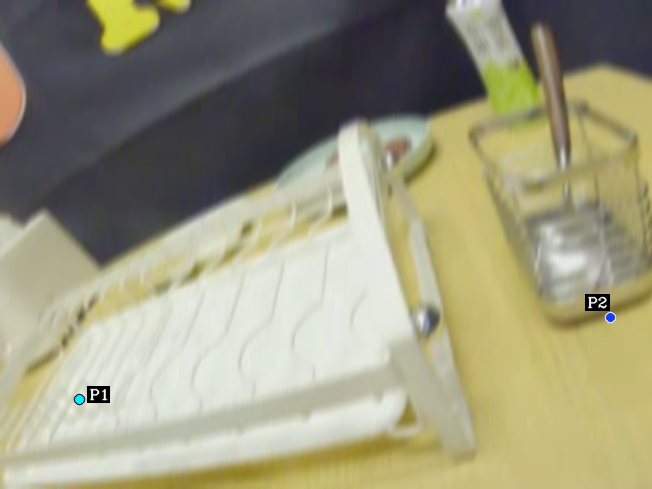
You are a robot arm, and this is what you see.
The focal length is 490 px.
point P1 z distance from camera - 38.4 centimetres.
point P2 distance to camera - 23.0 centimetres.
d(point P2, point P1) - 43.1 centimetres.
